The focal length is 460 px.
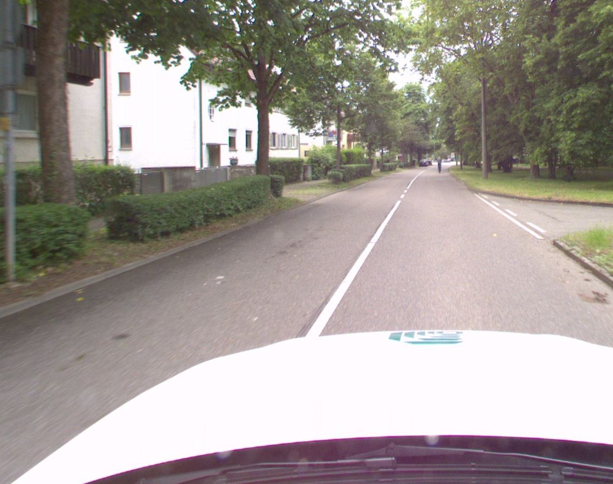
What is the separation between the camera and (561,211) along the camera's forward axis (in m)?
11.9

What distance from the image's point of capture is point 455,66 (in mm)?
42904

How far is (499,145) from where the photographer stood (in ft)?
108

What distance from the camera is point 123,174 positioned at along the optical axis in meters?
15.1

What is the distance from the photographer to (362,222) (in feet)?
37.4

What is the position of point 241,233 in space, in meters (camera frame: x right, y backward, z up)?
(-1.30, -10.60, 0.22)

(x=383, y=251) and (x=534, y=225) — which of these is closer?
(x=383, y=251)

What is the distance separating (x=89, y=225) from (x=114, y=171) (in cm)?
783

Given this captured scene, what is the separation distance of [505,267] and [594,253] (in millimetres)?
1245

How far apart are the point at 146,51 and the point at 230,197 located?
4077 mm

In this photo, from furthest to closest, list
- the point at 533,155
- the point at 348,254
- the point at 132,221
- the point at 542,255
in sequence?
the point at 533,155 → the point at 132,221 → the point at 348,254 → the point at 542,255

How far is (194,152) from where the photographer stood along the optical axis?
2498 cm

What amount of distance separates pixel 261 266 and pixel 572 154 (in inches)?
584

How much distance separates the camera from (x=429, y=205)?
1484 centimetres

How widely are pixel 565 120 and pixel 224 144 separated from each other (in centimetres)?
1810

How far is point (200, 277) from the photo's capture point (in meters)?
6.81

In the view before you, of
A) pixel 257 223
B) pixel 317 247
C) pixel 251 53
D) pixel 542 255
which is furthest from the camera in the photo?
pixel 251 53

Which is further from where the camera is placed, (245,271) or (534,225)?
(534,225)

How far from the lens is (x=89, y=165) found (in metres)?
18.3

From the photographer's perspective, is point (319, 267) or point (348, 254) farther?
point (348, 254)

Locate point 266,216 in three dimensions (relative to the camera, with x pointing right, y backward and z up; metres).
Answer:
(-0.99, -13.32, 0.73)

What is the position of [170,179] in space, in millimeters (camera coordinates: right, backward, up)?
(-4569, -17626, 2241)

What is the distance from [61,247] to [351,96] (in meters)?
19.9
